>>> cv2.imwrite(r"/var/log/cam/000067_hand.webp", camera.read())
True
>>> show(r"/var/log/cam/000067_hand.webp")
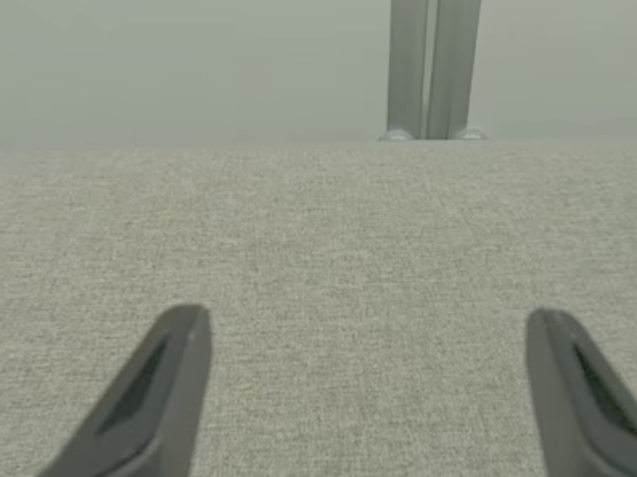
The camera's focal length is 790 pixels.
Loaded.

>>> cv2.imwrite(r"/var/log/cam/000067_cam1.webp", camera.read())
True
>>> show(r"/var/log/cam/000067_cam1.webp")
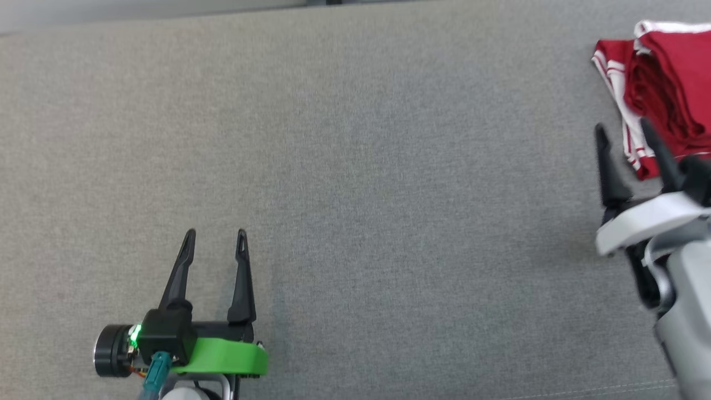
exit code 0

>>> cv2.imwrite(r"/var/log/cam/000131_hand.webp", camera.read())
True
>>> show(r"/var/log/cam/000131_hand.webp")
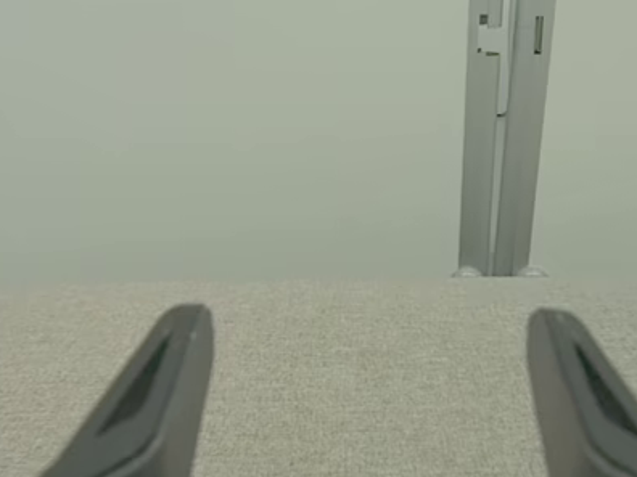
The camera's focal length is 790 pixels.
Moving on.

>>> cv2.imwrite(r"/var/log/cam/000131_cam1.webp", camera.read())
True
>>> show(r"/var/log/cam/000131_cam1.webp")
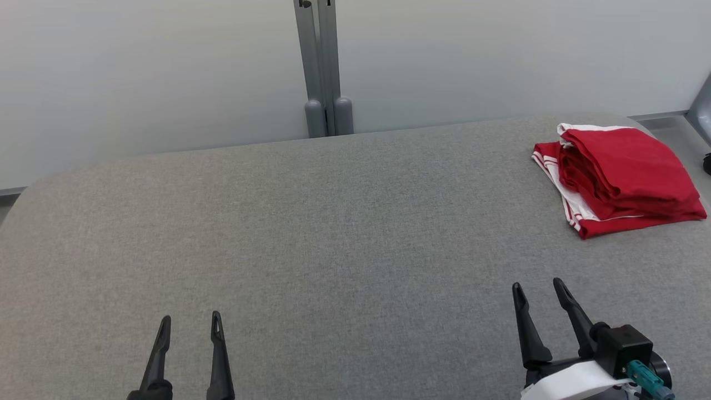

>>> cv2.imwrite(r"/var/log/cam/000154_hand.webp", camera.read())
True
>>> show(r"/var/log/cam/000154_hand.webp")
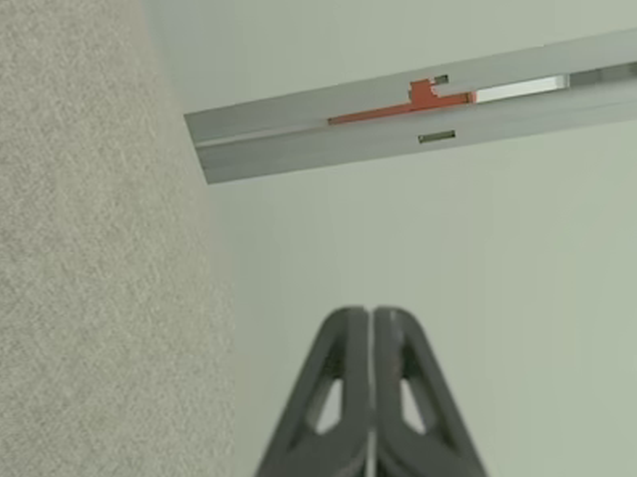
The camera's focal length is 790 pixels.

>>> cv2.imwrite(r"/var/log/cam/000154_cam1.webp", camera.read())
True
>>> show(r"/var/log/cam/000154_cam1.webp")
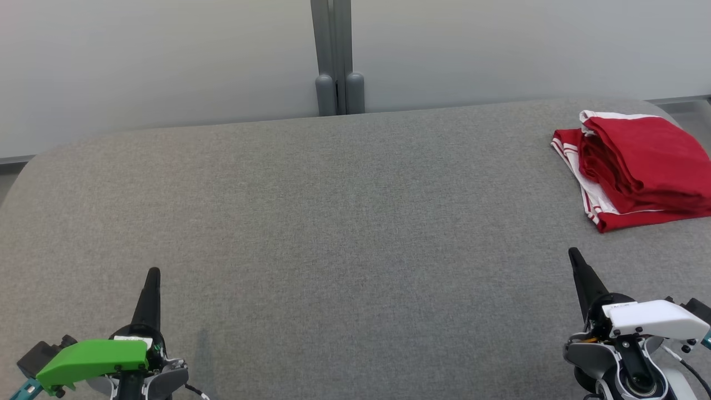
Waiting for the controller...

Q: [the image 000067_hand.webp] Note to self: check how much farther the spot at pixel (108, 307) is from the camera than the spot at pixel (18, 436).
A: 5 centimeters
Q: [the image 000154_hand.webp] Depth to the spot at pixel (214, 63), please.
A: 75 centimeters
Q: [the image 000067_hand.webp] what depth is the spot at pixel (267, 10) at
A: 69 centimeters
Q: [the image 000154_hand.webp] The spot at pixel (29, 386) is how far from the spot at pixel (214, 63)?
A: 55 centimeters
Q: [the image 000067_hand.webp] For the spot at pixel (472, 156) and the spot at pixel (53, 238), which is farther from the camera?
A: The spot at pixel (472, 156)
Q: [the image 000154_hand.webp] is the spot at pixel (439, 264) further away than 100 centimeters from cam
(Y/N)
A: N
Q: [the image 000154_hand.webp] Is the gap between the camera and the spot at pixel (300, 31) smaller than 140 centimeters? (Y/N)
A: Y
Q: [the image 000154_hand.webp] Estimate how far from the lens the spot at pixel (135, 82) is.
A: 38 centimeters
